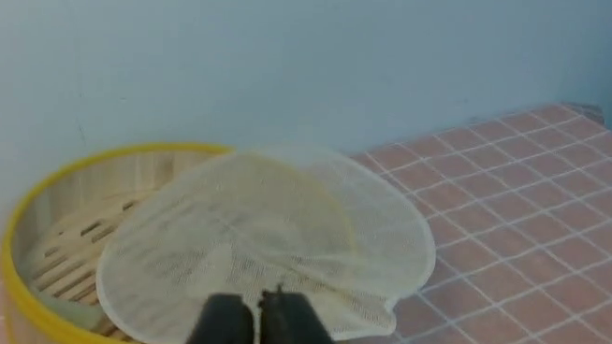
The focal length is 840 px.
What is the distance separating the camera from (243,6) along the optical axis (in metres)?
0.71

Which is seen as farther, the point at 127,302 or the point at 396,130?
the point at 396,130

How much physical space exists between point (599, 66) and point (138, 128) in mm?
608

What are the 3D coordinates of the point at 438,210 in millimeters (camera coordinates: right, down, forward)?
(124, 36, 811)

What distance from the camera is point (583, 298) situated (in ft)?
2.37

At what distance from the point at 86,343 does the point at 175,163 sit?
0.761 ft

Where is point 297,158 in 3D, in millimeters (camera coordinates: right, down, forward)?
(-8, -11, 712)

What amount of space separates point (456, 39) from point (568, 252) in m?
0.25

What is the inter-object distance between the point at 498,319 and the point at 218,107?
0.29 m

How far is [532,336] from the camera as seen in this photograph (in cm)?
67.3

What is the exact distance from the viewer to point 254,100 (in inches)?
30.37

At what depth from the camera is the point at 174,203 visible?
2.206ft

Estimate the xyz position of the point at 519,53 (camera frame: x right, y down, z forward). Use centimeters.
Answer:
(23.6, -13.2, 95.6)

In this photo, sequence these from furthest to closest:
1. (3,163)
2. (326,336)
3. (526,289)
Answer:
(526,289) > (3,163) > (326,336)

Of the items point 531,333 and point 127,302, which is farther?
point 531,333

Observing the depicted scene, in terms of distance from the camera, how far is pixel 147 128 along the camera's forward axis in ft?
2.36

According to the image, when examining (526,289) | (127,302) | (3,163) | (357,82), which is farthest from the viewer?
(357,82)

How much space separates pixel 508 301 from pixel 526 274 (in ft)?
0.14

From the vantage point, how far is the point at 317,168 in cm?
70.1

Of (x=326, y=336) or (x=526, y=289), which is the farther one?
(x=526, y=289)

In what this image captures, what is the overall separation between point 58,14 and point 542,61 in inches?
23.00

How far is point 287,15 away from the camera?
0.74m

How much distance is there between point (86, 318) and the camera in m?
0.57
